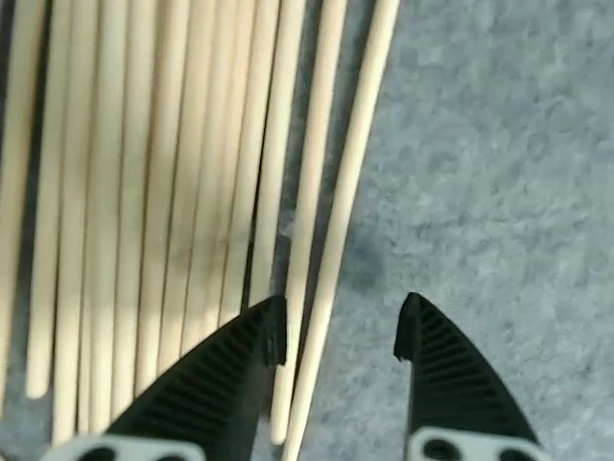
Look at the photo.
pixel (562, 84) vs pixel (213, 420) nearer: pixel (213, 420)
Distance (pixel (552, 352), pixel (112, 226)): 15.2cm
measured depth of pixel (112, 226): 12.4cm
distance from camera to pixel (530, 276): 14.6cm
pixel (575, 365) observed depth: 15.7cm
